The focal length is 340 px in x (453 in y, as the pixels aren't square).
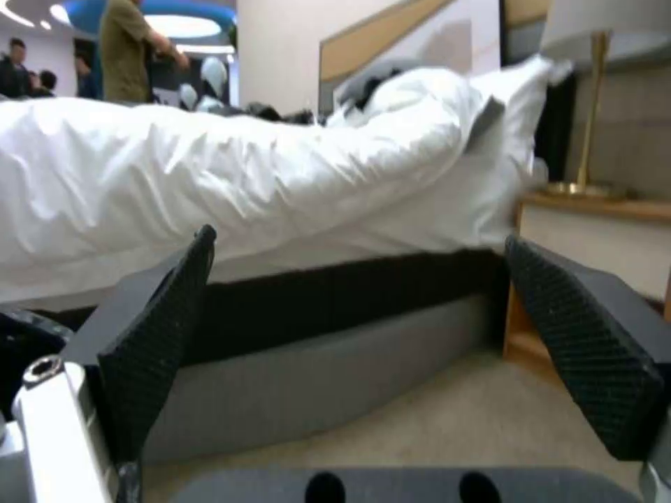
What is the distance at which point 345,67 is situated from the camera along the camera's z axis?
7.161 ft

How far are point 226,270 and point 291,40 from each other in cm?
258.1

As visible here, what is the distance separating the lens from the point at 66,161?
1.545ft

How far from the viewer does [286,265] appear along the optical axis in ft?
2.25

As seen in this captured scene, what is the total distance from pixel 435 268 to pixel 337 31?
5.679ft

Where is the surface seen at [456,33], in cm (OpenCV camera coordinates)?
(50.1, -69.7, 143.5)

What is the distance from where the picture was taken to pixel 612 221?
0.84 metres

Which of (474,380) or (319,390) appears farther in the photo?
(474,380)

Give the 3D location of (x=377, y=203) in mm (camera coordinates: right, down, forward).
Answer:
(88, -82, 742)

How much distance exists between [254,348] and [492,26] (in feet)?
4.11

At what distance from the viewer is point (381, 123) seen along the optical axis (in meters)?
0.95

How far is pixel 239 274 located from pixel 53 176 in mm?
293

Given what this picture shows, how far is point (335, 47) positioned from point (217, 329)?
6.503ft

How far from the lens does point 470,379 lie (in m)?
1.02

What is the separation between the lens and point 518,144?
1.07 m

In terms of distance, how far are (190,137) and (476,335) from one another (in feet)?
3.23

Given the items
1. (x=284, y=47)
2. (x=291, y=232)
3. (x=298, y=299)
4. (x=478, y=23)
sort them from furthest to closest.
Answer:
(x=284, y=47) > (x=478, y=23) > (x=298, y=299) > (x=291, y=232)

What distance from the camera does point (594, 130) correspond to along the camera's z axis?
3.588ft

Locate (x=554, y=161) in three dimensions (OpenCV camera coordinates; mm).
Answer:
(741, -237, 1161)

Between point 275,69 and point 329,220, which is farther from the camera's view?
point 275,69

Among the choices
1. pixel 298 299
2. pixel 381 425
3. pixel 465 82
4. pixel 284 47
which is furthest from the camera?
pixel 284 47

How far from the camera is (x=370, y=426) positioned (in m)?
0.84

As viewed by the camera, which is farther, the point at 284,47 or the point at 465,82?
the point at 284,47
